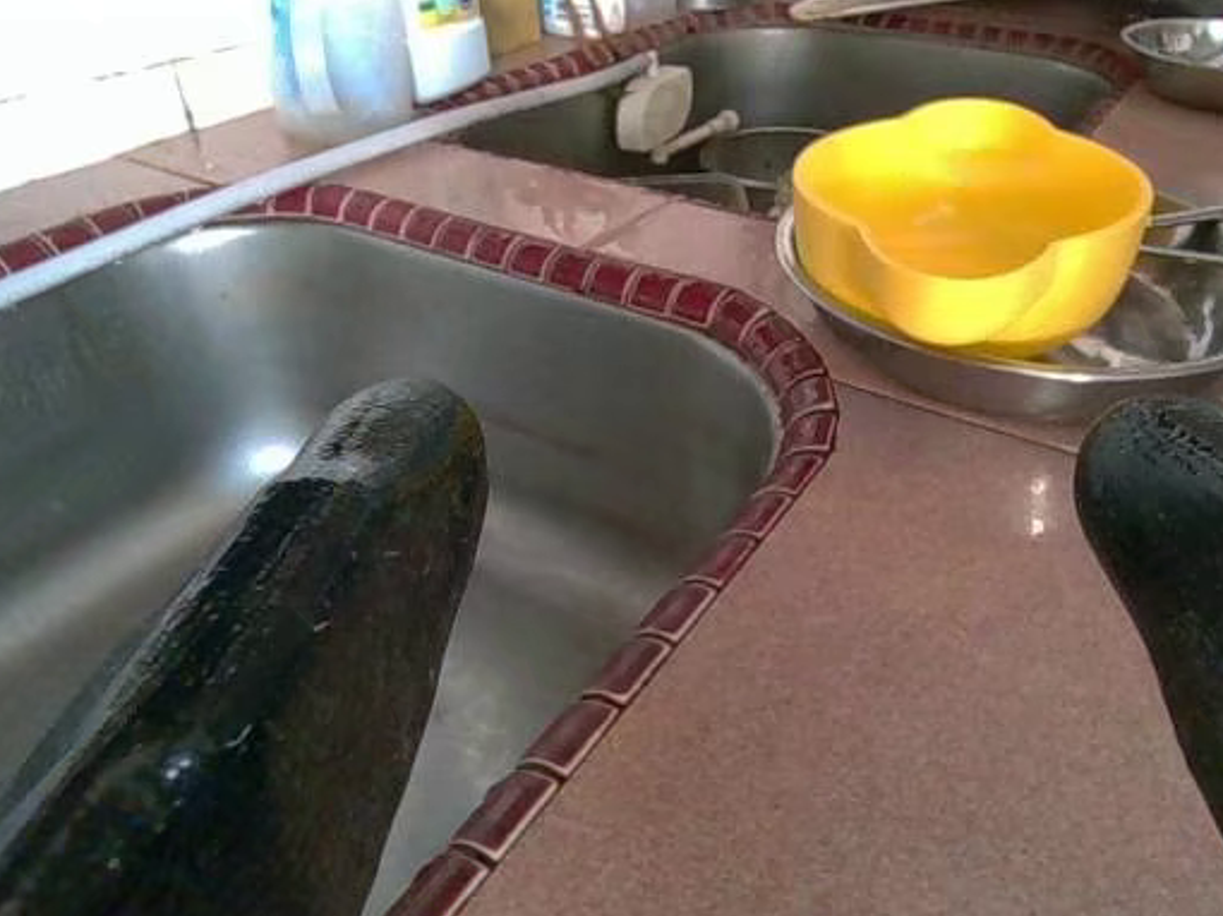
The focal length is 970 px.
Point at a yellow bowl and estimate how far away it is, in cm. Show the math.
Location: (965, 221)
Endpoints: (810, 148), (1118, 293)
Size in pixels = sqrt((1118 - 810)^2 + (293 - 148)^2) = 340 px
Real size: about 11.2 cm
Distance = focal length * real size / size in pixels = 970 * 11.2 / 340 = 32.0 cm
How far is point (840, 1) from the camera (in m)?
0.77
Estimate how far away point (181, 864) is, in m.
0.05
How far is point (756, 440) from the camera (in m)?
0.33
